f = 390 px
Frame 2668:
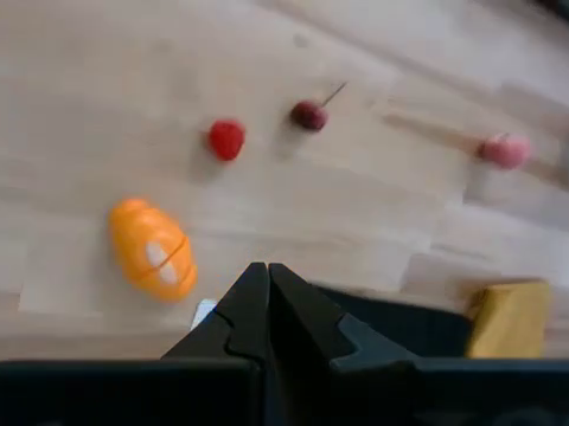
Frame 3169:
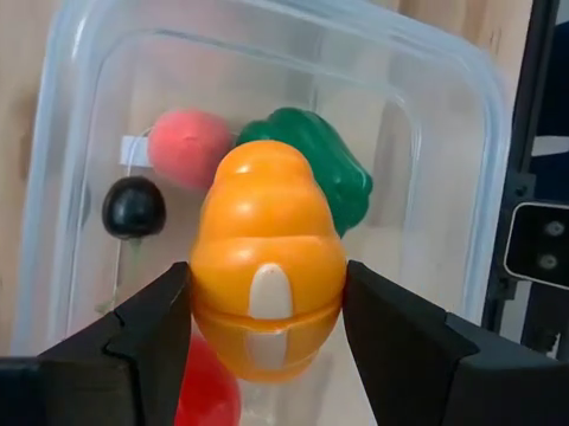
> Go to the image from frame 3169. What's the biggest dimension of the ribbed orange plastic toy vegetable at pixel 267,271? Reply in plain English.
I make the ribbed orange plastic toy vegetable at pixel 267,271 about 6.4 centimetres.
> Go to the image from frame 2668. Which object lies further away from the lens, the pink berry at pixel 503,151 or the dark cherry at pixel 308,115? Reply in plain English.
It would be the pink berry.
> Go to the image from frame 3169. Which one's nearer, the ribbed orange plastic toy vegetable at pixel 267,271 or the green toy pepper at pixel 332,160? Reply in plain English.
The ribbed orange plastic toy vegetable sits closer.
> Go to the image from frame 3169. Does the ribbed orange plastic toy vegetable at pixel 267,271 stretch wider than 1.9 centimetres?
yes
